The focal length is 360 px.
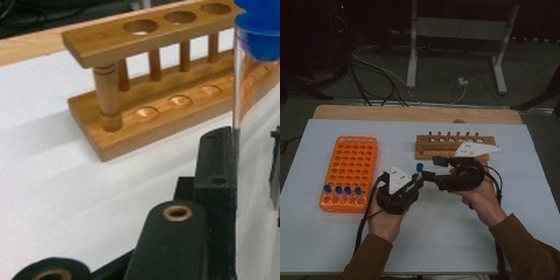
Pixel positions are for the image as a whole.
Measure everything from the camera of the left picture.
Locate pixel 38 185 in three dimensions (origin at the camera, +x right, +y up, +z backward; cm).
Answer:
(-6.5, -3.1, -25.8)

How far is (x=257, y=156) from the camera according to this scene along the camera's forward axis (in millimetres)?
71

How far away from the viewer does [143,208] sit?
0.23 metres

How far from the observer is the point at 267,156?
0.233 feet

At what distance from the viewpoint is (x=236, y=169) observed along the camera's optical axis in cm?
7.5

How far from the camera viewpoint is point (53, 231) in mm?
230

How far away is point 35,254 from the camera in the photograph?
21.9 cm

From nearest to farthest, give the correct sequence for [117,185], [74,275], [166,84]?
1. [74,275]
2. [117,185]
3. [166,84]

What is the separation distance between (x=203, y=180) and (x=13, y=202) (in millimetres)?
201

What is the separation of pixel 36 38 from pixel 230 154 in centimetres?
42.4

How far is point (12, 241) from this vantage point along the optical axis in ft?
0.75

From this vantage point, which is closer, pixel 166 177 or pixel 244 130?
pixel 244 130

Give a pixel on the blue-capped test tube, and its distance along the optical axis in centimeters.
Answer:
(266, 113), 6.6 centimeters

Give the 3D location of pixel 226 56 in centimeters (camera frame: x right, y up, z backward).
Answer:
(8.5, 8.2, -34.0)

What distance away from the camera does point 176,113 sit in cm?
28.0

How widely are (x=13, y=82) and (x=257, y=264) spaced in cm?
31.1

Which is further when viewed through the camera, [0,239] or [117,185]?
[117,185]
